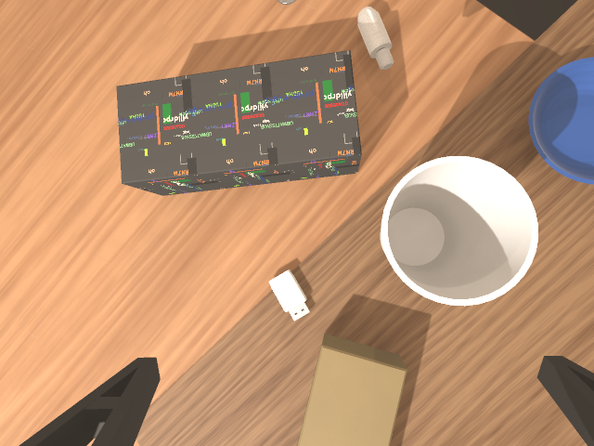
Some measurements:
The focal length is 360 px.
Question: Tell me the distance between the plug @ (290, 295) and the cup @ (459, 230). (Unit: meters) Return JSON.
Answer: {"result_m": 0.130}

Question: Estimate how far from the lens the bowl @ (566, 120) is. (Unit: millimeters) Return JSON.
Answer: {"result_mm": 264}

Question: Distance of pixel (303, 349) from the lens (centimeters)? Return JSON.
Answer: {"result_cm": 28.0}

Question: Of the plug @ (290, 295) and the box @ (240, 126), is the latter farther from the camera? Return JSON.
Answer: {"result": false}

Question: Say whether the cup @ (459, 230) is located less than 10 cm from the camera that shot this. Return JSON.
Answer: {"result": false}

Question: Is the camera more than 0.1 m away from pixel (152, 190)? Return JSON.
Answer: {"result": true}

